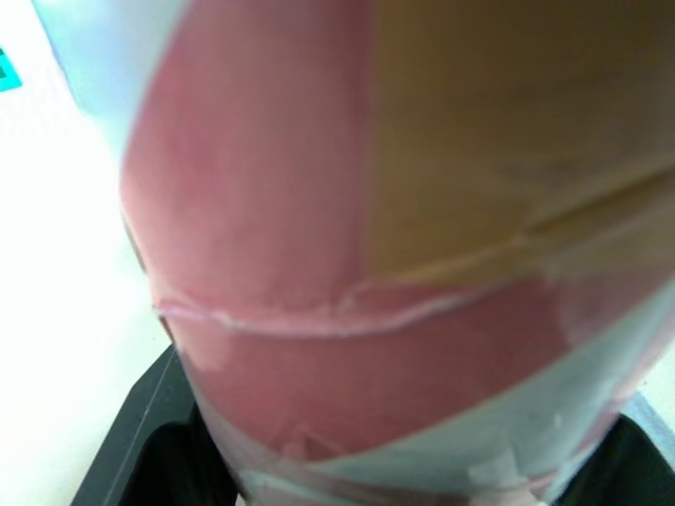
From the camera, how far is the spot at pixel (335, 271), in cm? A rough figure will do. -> 6 cm.
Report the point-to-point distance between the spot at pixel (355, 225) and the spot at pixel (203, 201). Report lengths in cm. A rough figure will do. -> 3 cm.
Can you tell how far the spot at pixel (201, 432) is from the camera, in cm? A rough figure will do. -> 6 cm.
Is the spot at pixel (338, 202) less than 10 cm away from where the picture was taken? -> Yes.
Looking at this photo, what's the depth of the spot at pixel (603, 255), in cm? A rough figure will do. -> 7 cm.
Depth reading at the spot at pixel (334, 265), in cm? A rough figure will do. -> 6 cm.
